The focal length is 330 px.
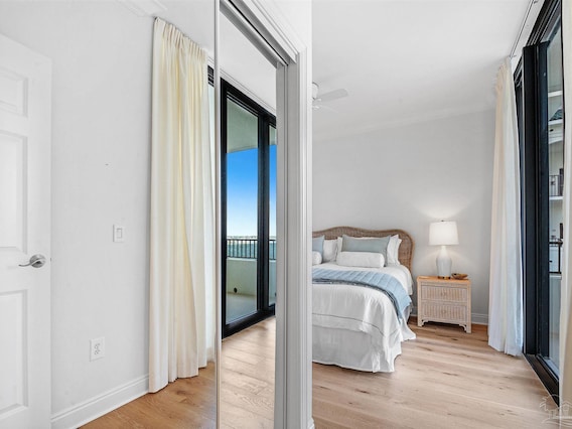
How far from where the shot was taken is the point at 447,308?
12.4 ft

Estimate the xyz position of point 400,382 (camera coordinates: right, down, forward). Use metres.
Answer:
(0.82, 1.21, 2.39)

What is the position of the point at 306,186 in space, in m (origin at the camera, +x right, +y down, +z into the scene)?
(0.10, -0.14, 1.67)

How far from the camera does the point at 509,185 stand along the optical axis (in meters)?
2.97

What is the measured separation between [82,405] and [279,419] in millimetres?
1204

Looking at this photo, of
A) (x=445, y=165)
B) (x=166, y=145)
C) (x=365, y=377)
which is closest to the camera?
(x=166, y=145)

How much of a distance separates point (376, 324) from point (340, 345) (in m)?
0.34

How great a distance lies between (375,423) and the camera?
1877 mm

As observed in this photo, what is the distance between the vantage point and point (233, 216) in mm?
1271

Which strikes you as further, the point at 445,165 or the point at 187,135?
the point at 445,165

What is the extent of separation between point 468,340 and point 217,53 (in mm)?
3554

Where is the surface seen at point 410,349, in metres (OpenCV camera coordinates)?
(1.15, 1.26, 3.08)

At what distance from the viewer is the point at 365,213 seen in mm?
4903

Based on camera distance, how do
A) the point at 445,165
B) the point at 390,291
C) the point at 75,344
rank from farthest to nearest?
the point at 445,165 → the point at 390,291 → the point at 75,344

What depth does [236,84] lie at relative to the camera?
131cm

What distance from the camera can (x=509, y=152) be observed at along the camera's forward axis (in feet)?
9.79

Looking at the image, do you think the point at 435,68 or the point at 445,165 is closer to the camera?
the point at 435,68

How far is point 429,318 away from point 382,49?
292 centimetres

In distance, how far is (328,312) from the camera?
9.00 ft

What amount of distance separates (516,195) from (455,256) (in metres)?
1.52

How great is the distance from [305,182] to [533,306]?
7.79ft

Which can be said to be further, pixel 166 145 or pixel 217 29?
pixel 217 29

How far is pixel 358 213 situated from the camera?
495 centimetres
